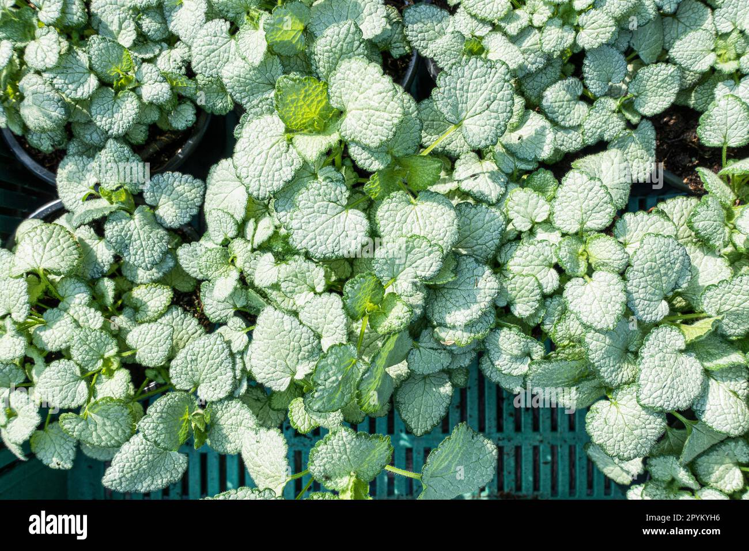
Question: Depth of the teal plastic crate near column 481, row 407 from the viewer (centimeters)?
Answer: 45.7 cm.

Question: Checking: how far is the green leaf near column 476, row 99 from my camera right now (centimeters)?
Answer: 35.5 cm.

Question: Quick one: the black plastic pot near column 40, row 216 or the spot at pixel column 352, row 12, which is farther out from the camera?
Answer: The black plastic pot near column 40, row 216.

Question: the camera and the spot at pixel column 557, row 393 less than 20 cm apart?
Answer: No.

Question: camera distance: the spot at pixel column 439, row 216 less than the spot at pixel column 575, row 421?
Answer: Yes.

